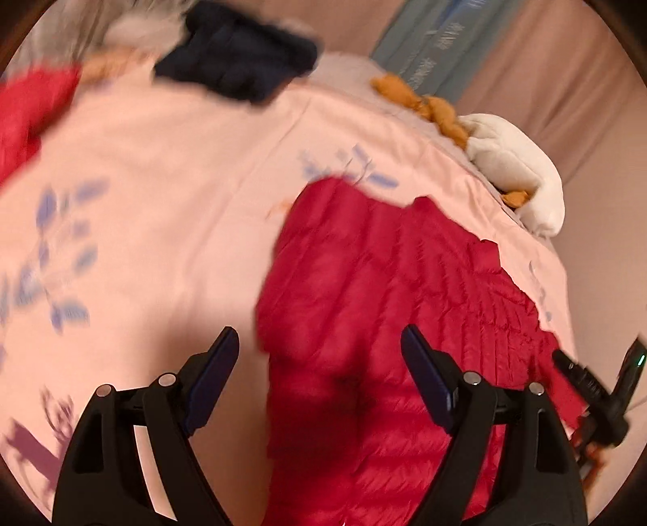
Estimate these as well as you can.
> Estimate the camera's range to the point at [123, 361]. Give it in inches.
5 inches, roughly.
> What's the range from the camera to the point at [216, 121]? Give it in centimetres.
Around 32 centimetres.
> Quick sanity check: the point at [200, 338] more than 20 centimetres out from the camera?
Nope
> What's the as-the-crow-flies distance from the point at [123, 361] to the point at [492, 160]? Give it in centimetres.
Best guess: 93 centimetres.
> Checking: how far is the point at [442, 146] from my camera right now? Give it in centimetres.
I'd estimate 54 centimetres.
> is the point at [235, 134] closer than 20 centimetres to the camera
Nope
